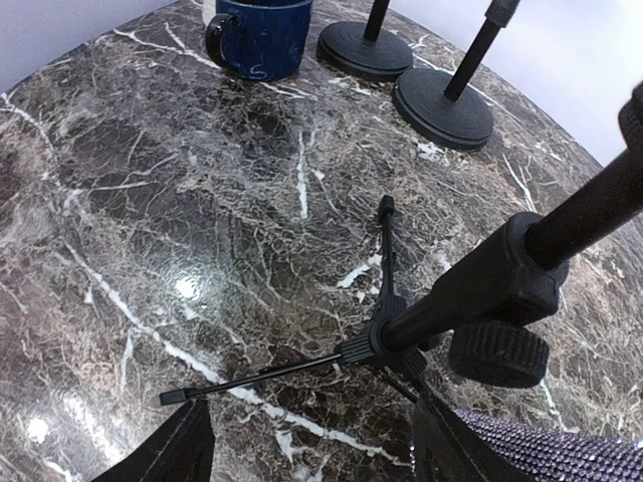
Tell me the distance between the camera and point (183, 441).
7.4 cm

Please tell me the depth of point (241, 457) as seen from the camera.
16.5 cm

When you look at this photo, can you tell me which of the two, point (330, 148) or point (190, 394), is positioned farther away from the camera that took it?
point (330, 148)

Point (501, 407): less than 39 cm from camera?
yes

Tell me the distance between the camera and point (579, 205).
6.1 cm

What is the distance between the camera and point (168, 283)?
20.5 cm

